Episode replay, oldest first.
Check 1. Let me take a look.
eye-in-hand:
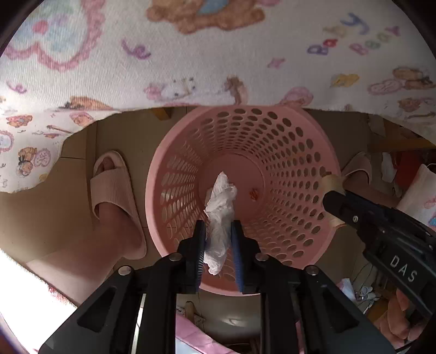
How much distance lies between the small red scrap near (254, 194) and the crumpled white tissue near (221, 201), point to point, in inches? about 11.0 inches
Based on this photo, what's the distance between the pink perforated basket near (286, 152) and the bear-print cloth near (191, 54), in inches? about 9.9 inches
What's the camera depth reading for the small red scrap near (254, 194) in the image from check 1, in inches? about 15.3 inches
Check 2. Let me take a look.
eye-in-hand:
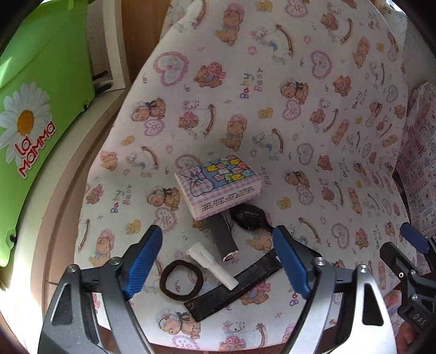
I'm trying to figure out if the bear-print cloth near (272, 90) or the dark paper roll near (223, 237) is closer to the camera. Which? the dark paper roll
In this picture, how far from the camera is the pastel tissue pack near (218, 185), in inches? about 5.9 inches
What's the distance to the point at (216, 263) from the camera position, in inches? about 5.3 inches
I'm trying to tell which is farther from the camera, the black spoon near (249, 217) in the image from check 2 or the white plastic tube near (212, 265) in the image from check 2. the black spoon
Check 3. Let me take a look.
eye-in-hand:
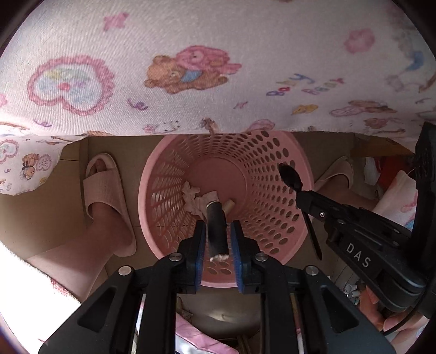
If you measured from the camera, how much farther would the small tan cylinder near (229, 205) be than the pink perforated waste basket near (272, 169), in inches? about 4.5 inches
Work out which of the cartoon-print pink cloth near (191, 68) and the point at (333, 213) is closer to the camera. the cartoon-print pink cloth near (191, 68)
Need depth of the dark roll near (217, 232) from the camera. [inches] about 4.9 inches
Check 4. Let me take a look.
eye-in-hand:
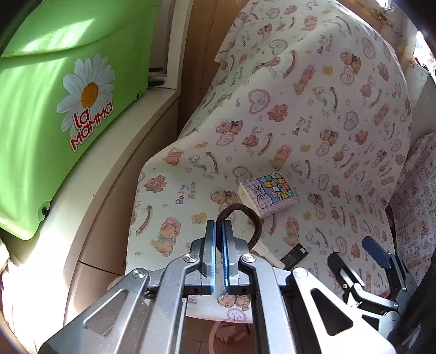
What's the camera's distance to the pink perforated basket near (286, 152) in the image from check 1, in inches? about 10.2 inches
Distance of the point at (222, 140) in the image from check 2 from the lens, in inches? about 8.2 inches
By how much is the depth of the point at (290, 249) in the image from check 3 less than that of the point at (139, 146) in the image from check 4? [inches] 2.2 inches
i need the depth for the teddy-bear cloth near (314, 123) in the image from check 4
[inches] about 8.3 inches
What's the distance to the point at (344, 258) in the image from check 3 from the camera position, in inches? about 2.6 inches
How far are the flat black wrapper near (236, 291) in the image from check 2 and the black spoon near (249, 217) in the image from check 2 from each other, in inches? about 3.0 inches
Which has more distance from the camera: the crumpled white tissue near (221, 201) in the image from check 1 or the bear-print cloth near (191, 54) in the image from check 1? the crumpled white tissue
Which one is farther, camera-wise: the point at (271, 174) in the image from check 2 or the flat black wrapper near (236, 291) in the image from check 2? the point at (271, 174) in the image from check 2
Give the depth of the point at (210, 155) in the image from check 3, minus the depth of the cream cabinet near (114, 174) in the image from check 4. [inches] 7.4 inches
